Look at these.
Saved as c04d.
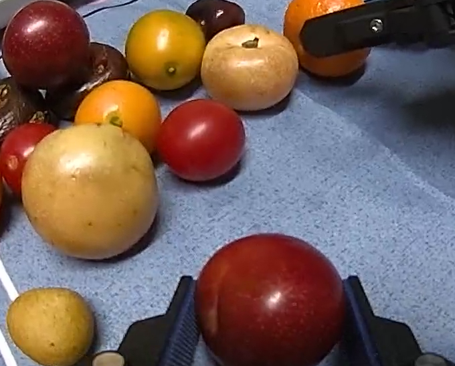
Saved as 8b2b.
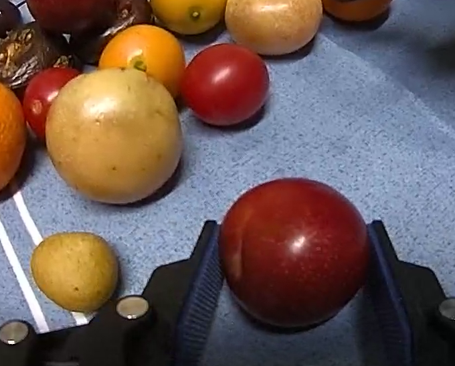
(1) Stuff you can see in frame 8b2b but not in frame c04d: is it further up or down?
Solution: down
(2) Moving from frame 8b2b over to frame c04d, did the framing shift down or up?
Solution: up
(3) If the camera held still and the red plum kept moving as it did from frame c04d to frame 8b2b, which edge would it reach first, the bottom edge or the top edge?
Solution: the top edge
